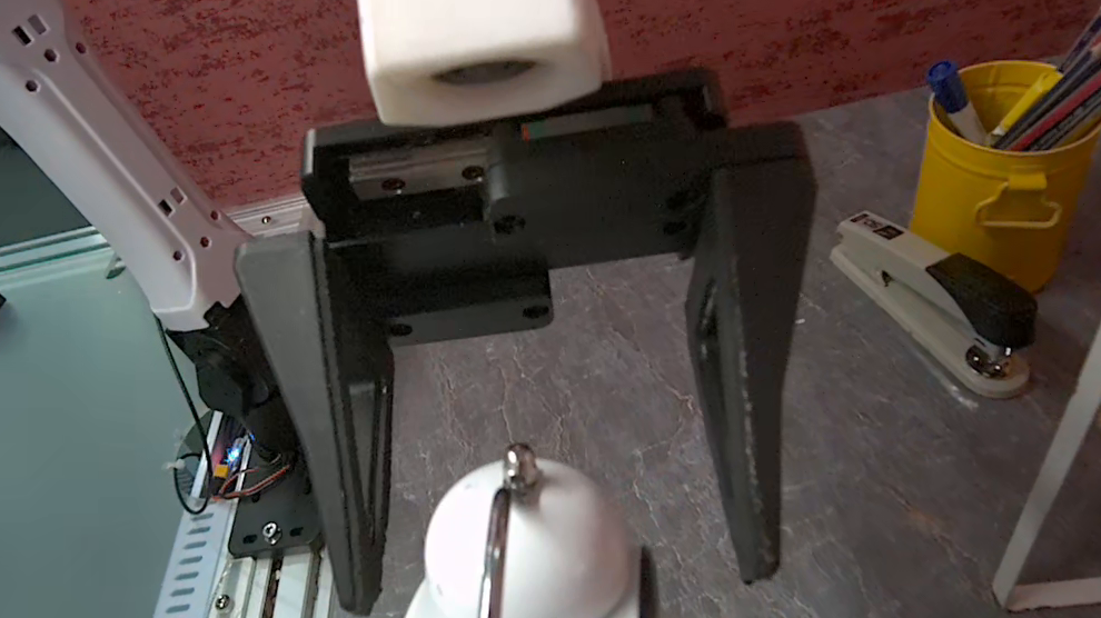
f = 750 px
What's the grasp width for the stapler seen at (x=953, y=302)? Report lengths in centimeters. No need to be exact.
6cm
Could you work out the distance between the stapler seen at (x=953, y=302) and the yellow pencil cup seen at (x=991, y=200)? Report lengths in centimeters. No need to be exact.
6cm
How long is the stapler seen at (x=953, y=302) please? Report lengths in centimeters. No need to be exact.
14cm
